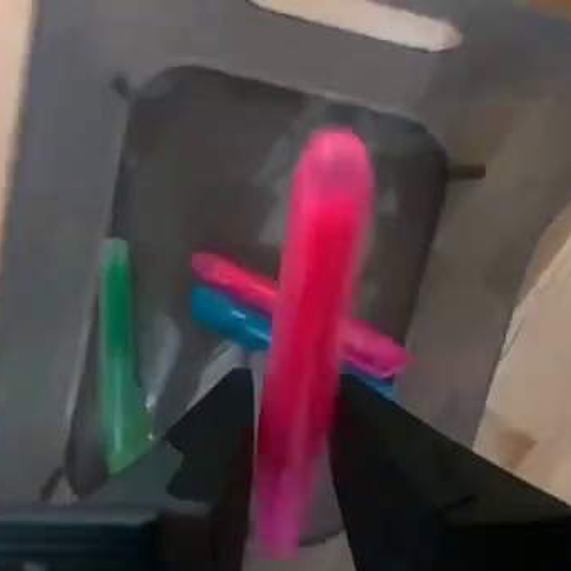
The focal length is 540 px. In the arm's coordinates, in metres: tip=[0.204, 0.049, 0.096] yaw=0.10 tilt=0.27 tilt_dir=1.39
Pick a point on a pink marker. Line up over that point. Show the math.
Pink marker: pixel (316, 286)
Where the gripper would land: (299, 400)
Error right in the image ≈ -0.002 m
Error up in the image ≈ 0.024 m
Image right, in the arm's axes = (cos(yaw), sin(yaw)) = (cos(0.10), sin(0.10)) = (0.995, 0.100)
Image up, in the arm's axes = (-sin(yaw), cos(yaw)) = (-0.100, 0.995)
Move = error right * image right + error up * image up = -0.002 * (0.995, 0.100) + 0.024 * (-0.100, 0.995) = (-0.004, 0.024) m
Target = tip + move = (0.204, 0.049) + (-0.004, 0.024) = (0.200, 0.073) m
Length of the move = sqrt((-0.004)^2 + 0.024^2) = 0.024 m
Lined up to begin with (within 0.02 m)? 0.024 >= 0.02, so no
